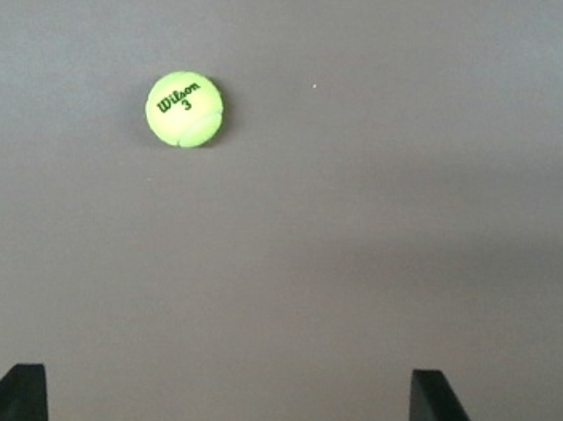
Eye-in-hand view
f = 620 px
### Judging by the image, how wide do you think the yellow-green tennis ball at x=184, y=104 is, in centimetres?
about 6.7 centimeters

